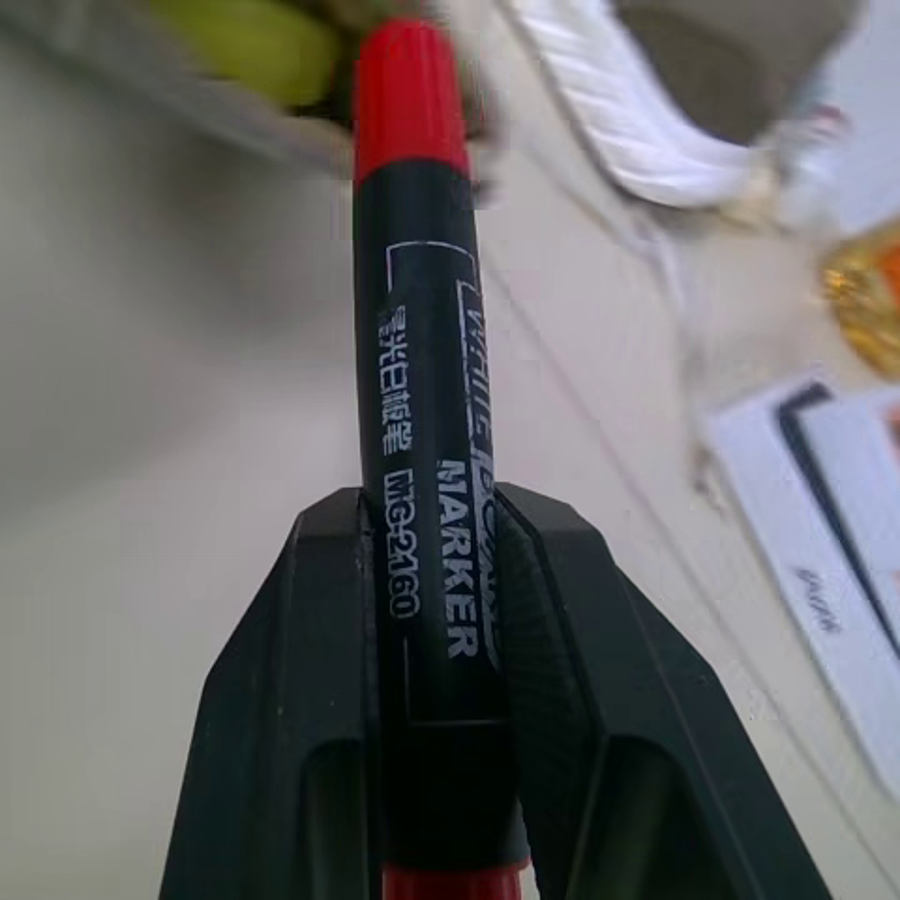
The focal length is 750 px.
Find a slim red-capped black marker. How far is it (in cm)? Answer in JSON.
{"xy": [449, 805], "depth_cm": 7.4}
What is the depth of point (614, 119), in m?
0.325
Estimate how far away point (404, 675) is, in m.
0.078
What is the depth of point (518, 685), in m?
0.073
